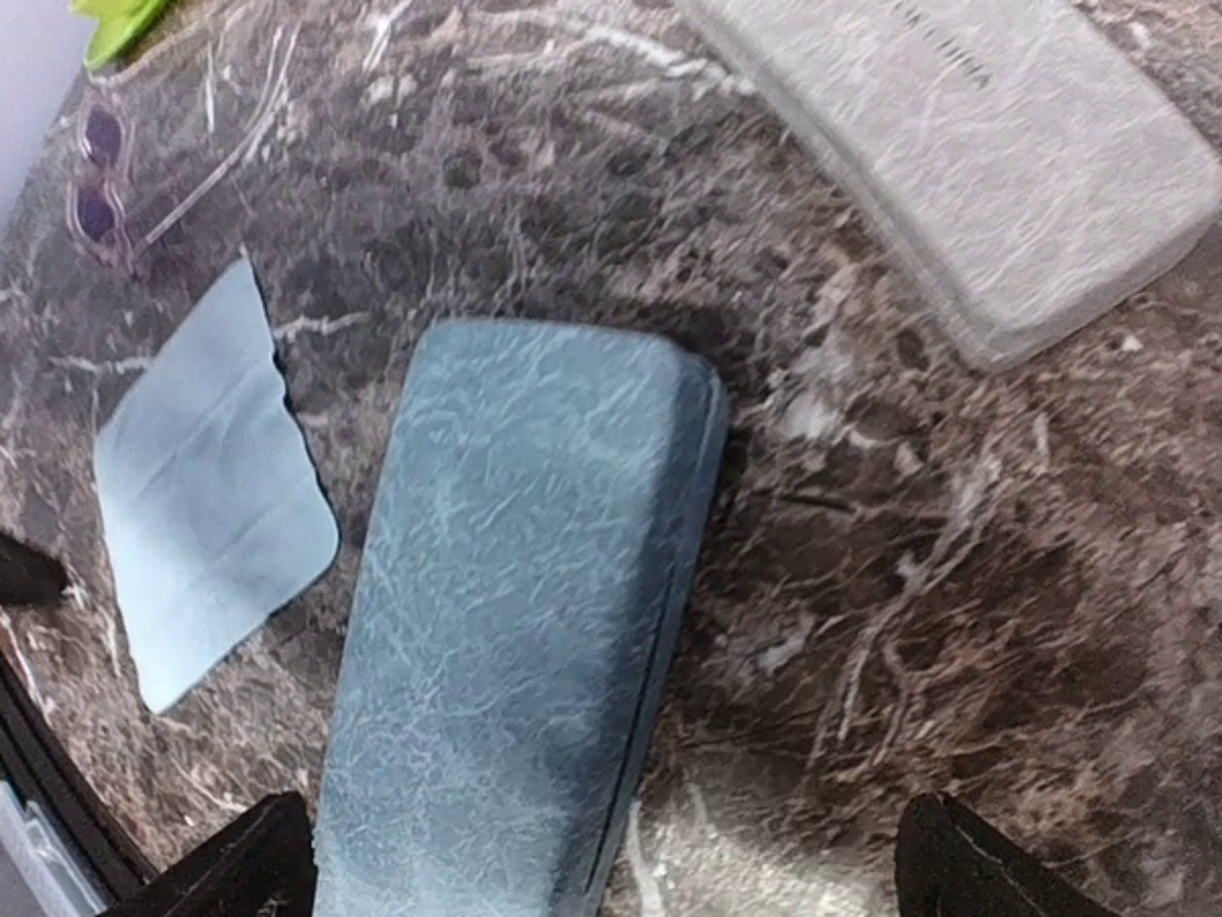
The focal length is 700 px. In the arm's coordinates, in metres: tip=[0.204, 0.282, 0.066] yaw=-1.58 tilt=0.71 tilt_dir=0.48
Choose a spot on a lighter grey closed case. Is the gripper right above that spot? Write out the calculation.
Lighter grey closed case: at (958, 143)
Where the gripper would land: (704, 764)
Gap right in the picture ≈ 0.064 m
Gap up in the picture ≈ 0.118 m
Picture right, in the arm's axes = (cos(yaw), sin(yaw)) = (cos(-1.58), sin(-1.58)) = (-0.009, -1.000)
Picture up, in the arm's axes = (-sin(yaw), cos(yaw)) = (1.000, -0.009)
Move = gap right × picture right + gap up × picture up = 0.064 × (-0.009, -1.000) + 0.118 × (1.000, -0.009) = (0.117, -0.065) m
New position = tip + move = (0.204, 0.282) + (0.117, -0.065) = (0.321, 0.217) m
Distance to move = √(0.117² + (-0.065)²) = 0.134 m
Lined up (within 0.02 m)? 0.134 ≥ 0.02, so no
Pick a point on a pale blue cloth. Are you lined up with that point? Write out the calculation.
Pale blue cloth: at (204, 500)
Where the gripper would land: (704, 764)
Gap right in the picture ≈ -0.183 m
Gap up in the picture ≈ 0.071 m
Picture right, in the arm's axes = (cos(yaw), sin(yaw)) = (cos(-1.58), sin(-1.58)) = (-0.009, -1.000)
Picture up, in the arm's axes = (-sin(yaw), cos(yaw)) = (1.000, -0.009)
Move = gap right × picture right + gap up × picture up = -0.183 × (-0.009, -1.000) + 0.071 × (1.000, -0.009) = (0.073, 0.182) m
New position = tip + move = (0.204, 0.282) + (0.073, 0.182) = (0.277, 0.464) m
Distance to move = √(0.073² + 0.182²) = 0.196 m
Lined up (within 0.02 m)? 0.196 ≥ 0.02, so no
